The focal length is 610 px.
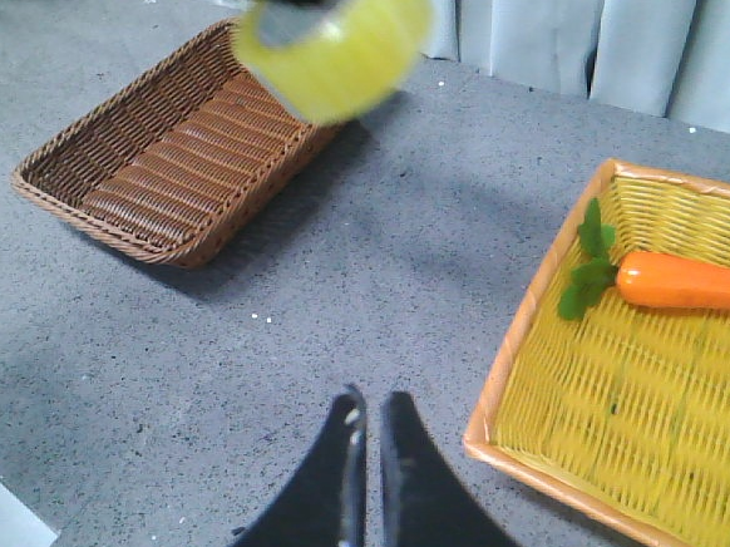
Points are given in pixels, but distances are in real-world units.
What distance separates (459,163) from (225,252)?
250 millimetres

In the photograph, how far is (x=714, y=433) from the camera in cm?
41.0

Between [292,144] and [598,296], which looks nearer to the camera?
[598,296]

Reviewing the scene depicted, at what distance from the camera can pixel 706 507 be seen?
379mm

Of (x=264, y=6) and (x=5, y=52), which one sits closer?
(x=264, y=6)

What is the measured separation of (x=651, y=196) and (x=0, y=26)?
0.974 metres

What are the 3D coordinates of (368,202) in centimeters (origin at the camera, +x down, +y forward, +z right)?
(-7.0, 60.3, 0.3)

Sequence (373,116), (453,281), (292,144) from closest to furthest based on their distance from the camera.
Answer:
1. (453,281)
2. (292,144)
3. (373,116)

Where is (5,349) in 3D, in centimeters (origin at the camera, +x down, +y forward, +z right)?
(6.6, 54.3, -31.5)

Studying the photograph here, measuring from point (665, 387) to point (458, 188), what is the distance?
0.857 feet

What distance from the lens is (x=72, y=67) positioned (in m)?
0.847

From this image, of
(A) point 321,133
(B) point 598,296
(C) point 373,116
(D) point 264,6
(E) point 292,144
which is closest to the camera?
(D) point 264,6

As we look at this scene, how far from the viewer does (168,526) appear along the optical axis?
0.425 meters

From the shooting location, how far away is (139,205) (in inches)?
24.79

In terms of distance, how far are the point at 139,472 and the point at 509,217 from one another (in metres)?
0.375

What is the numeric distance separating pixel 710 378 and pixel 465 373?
0.168 m

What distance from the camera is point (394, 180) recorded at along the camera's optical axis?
0.620m

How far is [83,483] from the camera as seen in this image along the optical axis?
453 mm

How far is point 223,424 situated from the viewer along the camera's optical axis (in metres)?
0.469

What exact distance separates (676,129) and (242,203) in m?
0.430

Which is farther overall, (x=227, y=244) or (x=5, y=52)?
(x=5, y=52)

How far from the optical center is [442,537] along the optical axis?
6.9 cm

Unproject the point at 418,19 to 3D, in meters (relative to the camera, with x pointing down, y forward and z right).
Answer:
(-0.130, 0.316, 0.027)
